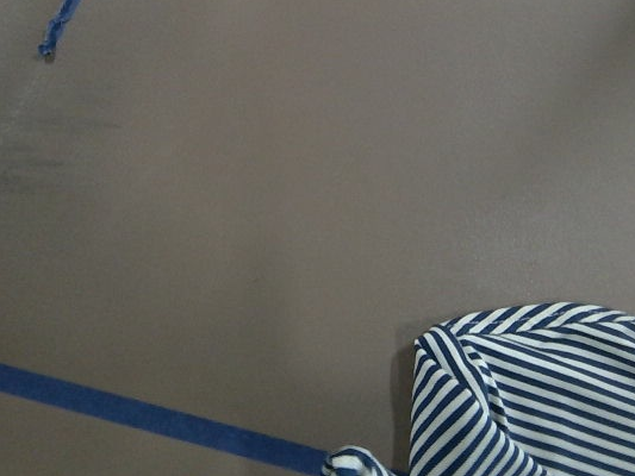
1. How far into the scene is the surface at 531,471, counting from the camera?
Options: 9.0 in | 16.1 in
9.0 in
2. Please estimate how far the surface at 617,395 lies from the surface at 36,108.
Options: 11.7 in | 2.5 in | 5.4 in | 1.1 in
11.7 in
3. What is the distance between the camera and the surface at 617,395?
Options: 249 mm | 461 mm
249 mm
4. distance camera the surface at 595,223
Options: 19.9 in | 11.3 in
11.3 in
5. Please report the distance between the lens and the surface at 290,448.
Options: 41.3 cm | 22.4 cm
22.4 cm
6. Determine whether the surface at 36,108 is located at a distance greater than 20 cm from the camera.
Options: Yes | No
Yes
